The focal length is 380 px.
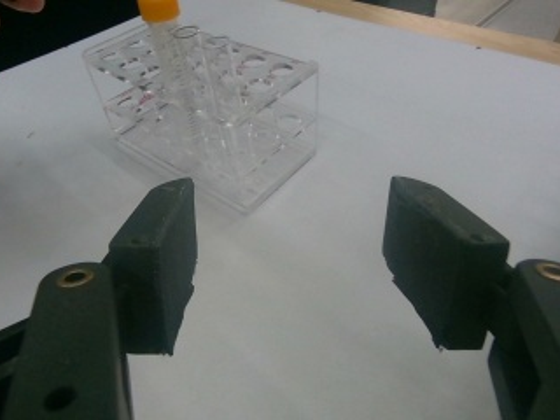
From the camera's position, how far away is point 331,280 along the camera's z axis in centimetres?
21.6

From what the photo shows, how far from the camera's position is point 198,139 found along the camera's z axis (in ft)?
0.813

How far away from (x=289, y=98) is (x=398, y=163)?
0.126 meters

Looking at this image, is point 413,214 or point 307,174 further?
point 307,174

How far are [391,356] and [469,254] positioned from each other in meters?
0.129

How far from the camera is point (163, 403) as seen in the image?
175mm

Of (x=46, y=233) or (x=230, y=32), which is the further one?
(x=230, y=32)

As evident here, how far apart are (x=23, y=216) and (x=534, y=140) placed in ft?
1.241

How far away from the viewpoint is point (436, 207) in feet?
0.285

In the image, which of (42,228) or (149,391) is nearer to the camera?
(149,391)

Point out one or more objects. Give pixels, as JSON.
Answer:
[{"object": "orange-capped tube", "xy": [158, 11]}, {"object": "clear rack", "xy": [209, 132]}]

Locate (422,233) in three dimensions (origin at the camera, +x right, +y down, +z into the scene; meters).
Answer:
(0.032, 0.005, 0.088)

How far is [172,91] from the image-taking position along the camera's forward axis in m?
0.232

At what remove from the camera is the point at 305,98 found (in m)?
0.348

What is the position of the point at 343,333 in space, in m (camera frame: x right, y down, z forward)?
(0.032, 0.063, 0.195)

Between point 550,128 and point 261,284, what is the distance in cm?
25.6

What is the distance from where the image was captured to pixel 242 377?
0.182m

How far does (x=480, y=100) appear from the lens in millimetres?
330
